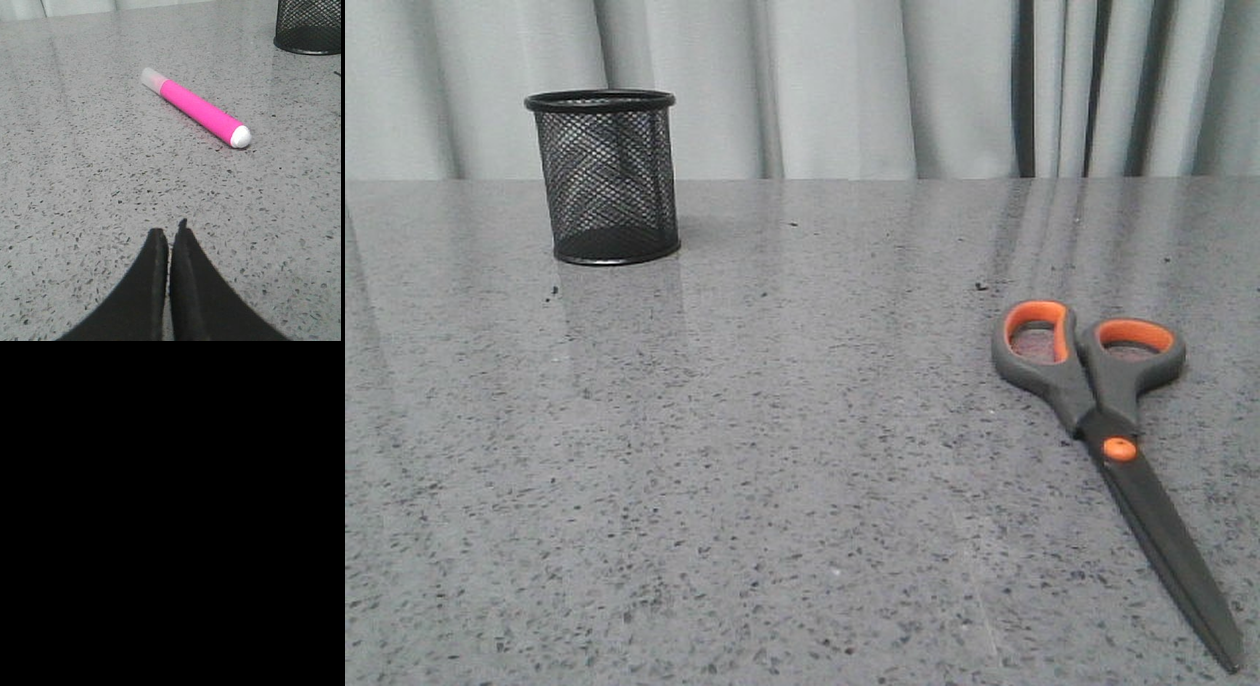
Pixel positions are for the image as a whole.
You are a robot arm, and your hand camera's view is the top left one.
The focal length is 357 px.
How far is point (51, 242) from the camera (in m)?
0.18
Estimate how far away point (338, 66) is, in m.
0.32
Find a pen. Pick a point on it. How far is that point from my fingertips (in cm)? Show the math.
Where the fingertips would meet: at (169, 254), depth ~ 11.6 cm
Pen: at (195, 109), depth ~ 25.7 cm
Forward = object depth - fingertip depth = 25.7 - 11.6 = 14.1 cm
Right of the fingertips ~ 1.9 cm
Down from the fingertips ~ -6.4 cm
Total distance = sqrt(forward**2 + right**2 + down**2) = sqrt(14.1**2 + 1.9**2 + (-6.4)**2) = 15.6 cm
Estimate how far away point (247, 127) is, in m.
0.25
